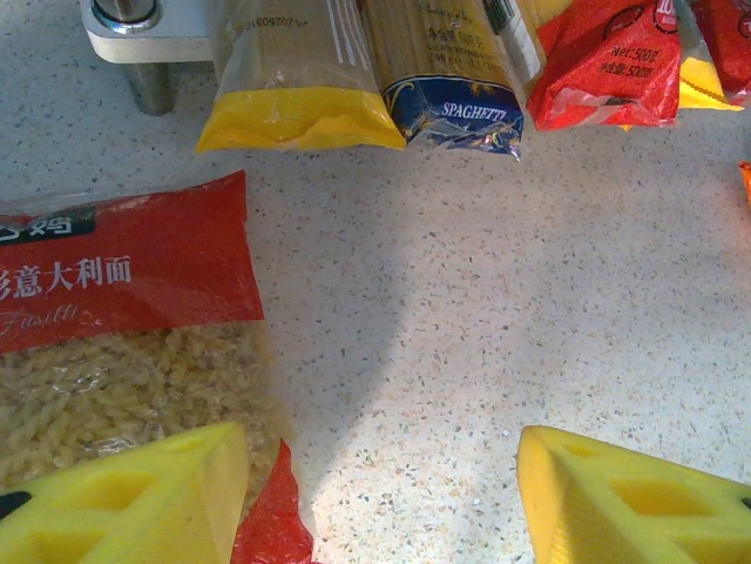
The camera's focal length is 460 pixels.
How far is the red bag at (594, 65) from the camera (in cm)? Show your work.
True span ~ 6.2 cm
Edge pixels: (547, 65), (680, 65)
Span in pixels = 680 - 547 = 133 px
Depth = focal length * true span / span in pixels = 460 * 6.2 / 133 = 21.4 cm
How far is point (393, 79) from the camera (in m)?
0.213
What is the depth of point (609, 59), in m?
0.218
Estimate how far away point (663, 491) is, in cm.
6.8
